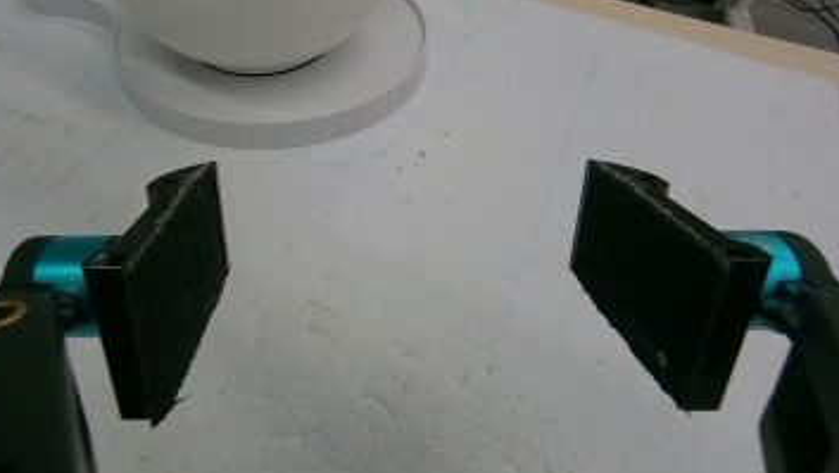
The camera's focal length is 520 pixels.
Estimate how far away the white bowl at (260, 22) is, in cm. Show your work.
Physical size ≈ 10.9 cm
Edges: (120, 5), (374, 5)
Size in the image = 374 − 120 = 254 px
Depth = focal length × physical size ÷ size in the image = 520 × 10.9 ÷ 254 = 22.3 cm
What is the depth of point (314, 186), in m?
0.222
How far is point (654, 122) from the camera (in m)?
0.257
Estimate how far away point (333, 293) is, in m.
0.187
